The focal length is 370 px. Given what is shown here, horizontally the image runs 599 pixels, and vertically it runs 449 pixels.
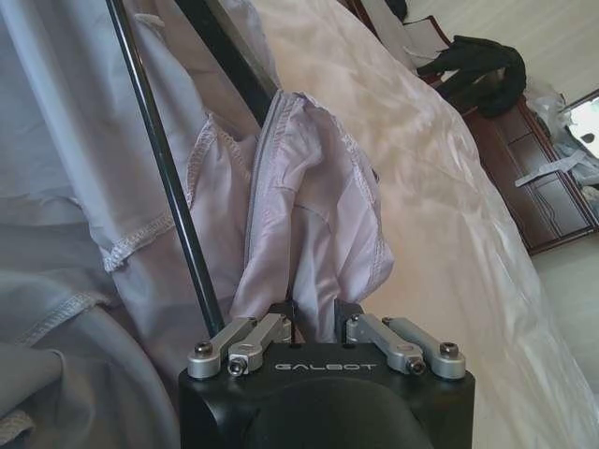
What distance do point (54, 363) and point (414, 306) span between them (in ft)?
1.136

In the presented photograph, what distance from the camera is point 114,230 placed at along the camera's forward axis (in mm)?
166

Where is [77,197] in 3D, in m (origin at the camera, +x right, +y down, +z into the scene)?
(-0.101, -0.013, 0.169)

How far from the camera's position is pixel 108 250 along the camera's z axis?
6.50 inches

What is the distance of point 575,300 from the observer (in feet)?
8.806

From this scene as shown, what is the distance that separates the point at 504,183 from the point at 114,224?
9.491ft

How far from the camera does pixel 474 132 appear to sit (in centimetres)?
273.4

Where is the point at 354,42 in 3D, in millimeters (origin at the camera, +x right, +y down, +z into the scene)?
(114, -356, 705)

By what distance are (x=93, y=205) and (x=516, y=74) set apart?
2.960m

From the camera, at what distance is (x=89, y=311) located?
14.9cm

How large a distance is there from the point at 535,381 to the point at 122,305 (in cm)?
71.7

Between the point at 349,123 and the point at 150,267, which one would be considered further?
the point at 349,123

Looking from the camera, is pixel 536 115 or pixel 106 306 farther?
pixel 536 115

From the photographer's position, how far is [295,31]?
497 millimetres

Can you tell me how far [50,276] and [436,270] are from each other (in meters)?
0.446

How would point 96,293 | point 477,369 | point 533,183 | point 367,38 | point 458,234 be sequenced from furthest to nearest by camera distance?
point 533,183 > point 367,38 > point 458,234 > point 477,369 > point 96,293

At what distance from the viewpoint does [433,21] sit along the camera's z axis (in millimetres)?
3394

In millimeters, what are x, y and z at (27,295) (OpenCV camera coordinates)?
(-104, 27, 142)

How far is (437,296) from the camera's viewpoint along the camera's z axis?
1.479ft

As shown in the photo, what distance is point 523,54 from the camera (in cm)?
296.4

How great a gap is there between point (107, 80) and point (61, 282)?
103 mm

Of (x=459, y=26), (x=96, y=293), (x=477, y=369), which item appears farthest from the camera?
(x=459, y=26)

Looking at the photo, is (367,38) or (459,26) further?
(459,26)
